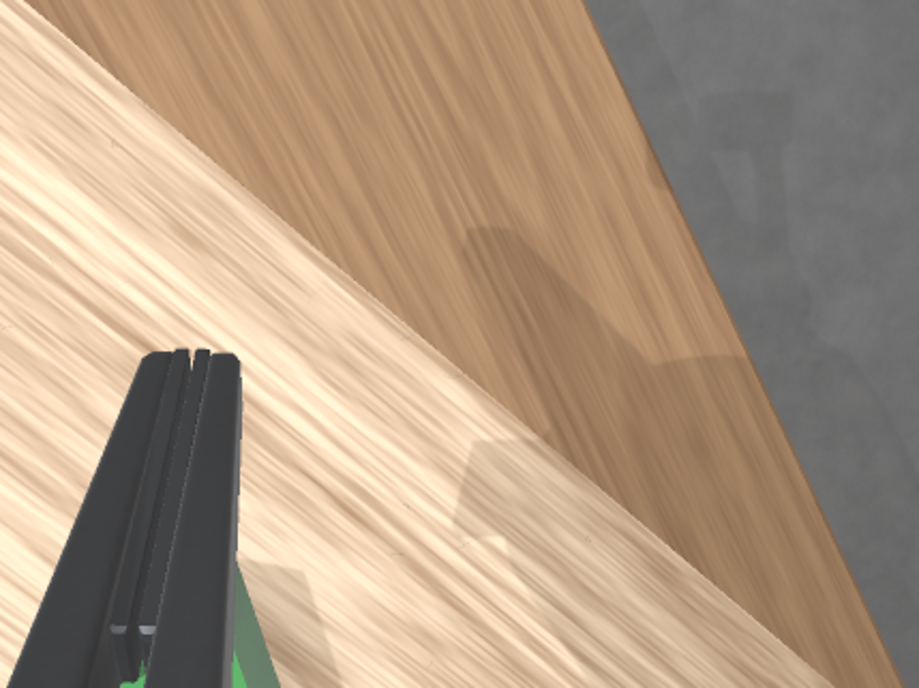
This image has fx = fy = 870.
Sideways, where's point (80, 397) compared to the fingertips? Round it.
5 centimeters left

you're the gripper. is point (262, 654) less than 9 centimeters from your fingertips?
No

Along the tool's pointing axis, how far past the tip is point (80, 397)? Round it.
10 centimeters

